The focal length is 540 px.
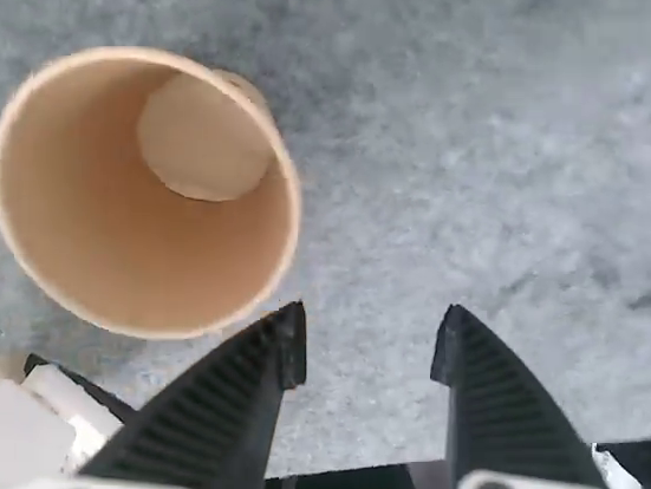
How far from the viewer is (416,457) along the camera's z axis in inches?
11.24

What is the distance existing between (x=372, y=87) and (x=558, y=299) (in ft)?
0.426

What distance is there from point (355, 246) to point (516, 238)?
0.070 meters

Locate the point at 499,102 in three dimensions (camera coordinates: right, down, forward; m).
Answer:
(0.067, -0.055, 0.205)

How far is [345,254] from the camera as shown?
9.09 inches

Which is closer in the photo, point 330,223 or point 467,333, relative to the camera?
point 467,333

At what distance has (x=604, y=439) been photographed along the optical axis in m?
0.286

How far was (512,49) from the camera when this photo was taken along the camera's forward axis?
0.646 feet

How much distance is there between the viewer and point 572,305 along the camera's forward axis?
24.7 cm

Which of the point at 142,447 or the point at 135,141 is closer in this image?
the point at 142,447

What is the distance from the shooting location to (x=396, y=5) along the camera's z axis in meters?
0.189

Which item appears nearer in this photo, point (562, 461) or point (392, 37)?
point (562, 461)

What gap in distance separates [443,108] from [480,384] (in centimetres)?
13.2

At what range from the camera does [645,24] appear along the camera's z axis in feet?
0.637

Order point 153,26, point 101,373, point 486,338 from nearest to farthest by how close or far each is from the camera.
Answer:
1. point 486,338
2. point 153,26
3. point 101,373

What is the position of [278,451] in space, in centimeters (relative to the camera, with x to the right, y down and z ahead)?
(-2.4, 10.7, 28.1)

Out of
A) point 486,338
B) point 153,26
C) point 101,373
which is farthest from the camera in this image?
point 101,373

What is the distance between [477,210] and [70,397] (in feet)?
0.654

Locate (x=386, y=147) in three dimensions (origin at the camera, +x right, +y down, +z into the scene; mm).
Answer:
(24, -39, 212)

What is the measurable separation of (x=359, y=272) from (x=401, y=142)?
0.060 metres

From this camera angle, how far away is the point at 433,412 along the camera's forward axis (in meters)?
0.272

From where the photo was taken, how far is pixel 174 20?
0.187 m

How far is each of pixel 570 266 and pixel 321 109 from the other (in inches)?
5.13
